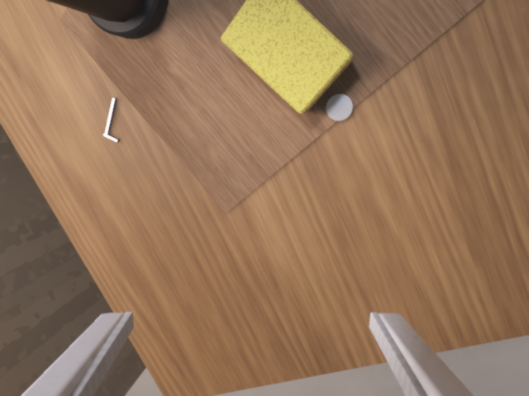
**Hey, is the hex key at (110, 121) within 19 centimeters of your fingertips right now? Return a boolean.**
False

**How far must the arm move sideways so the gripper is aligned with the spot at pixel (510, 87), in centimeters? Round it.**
Measured sideways from the fingers, the position of the spot at pixel (510, 87) is 22 centimeters to the right.

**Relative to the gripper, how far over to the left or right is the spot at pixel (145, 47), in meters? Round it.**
The horizontal offset in the image from the tool tip to the spot at pixel (145, 47) is 0.11 meters to the left.

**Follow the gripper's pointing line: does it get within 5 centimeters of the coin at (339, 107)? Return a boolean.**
False

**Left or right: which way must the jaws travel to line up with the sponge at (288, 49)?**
Measured against the claw, the sponge at (288, 49) lies right.

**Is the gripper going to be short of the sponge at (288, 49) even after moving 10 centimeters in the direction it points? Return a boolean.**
True

